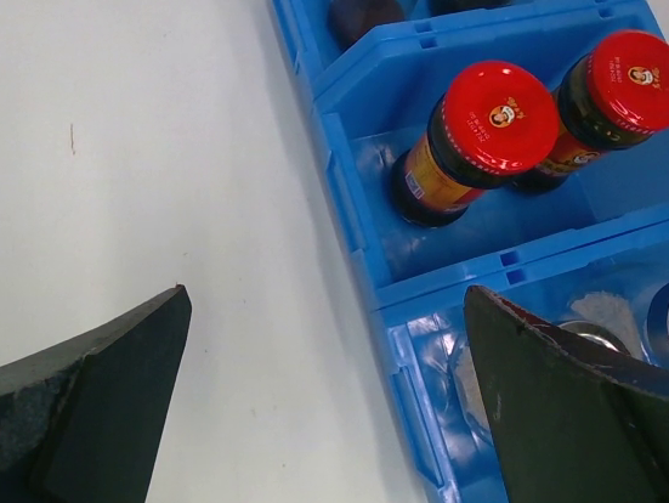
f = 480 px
Please determine how far apart the spot at pixel (x=406, y=400) and the spot at pixel (x=152, y=363) are. (in mm) Roughly is fine. Answer: roughly 220 mm
Determine the distance from the spot at pixel (x=301, y=326) to the spot at pixel (x=495, y=266). (in mm) Roughly is fine. Answer: roughly 150 mm
What's the camera's distance to the spot at pixel (x=152, y=363) (mm)? Roughly is fine. Answer: roughly 125 mm
At what distance from the camera does the spot at pixel (x=241, y=293) appear (mm)? Roughly is fine. Answer: roughly 350 mm
